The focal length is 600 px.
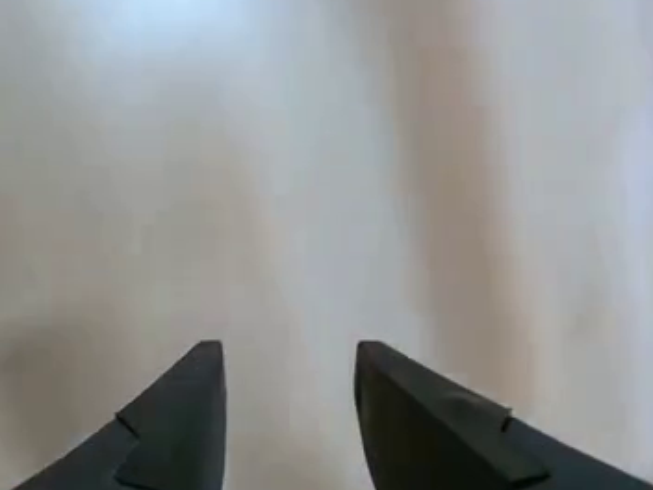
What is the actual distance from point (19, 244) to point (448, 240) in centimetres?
13.1

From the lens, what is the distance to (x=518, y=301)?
22.5 centimetres

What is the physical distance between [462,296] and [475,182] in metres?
0.04

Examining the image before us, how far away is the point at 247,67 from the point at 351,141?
38 millimetres

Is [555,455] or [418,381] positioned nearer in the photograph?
[555,455]

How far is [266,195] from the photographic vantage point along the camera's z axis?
0.17 m

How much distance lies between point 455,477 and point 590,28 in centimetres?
18.3

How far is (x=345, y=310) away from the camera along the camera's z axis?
193 mm

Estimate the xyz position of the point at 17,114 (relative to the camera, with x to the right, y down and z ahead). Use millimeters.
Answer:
(-74, -32, 137)

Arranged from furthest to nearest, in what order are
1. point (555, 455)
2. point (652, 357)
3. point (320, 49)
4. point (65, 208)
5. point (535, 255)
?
point (652, 357)
point (535, 255)
point (320, 49)
point (65, 208)
point (555, 455)

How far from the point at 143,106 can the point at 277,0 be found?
45 mm

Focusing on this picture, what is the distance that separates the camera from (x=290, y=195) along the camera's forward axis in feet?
0.57

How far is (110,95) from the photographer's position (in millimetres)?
146

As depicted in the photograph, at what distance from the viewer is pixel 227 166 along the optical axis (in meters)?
0.16

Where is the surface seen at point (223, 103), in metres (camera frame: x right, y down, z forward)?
(-0.028, -0.038, 0.160)

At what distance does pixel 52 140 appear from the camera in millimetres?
142

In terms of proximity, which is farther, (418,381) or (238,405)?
(238,405)

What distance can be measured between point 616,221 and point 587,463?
0.19m

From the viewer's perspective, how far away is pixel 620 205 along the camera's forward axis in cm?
23.6

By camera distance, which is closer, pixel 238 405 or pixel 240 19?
pixel 240 19

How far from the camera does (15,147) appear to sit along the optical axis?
138 mm

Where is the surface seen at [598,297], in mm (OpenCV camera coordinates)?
(101, 20, 242)

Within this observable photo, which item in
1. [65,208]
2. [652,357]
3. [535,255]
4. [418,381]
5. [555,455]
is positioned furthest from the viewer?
[652,357]
